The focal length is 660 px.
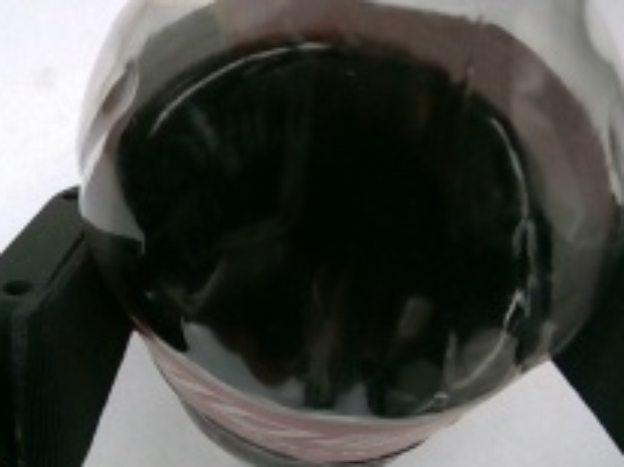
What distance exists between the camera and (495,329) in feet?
0.247

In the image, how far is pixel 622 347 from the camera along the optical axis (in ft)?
0.300

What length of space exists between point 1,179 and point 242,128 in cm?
20.5

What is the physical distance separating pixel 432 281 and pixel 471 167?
13 millimetres

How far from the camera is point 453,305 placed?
7.2 centimetres

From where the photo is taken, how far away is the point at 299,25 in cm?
6.8

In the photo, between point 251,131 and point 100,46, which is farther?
point 100,46

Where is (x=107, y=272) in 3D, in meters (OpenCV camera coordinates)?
(-0.027, 0.005, 0.086)

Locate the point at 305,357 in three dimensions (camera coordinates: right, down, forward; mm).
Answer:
(-1, 14, 73)

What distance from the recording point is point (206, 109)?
0.229ft

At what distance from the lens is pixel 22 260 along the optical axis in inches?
3.22

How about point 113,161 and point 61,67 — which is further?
point 61,67

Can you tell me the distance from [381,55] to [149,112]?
27 millimetres

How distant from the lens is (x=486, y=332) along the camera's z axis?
0.075 metres

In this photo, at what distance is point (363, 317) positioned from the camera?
0.233 feet

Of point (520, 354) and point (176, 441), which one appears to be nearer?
point (520, 354)

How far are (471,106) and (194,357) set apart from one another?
0.043m
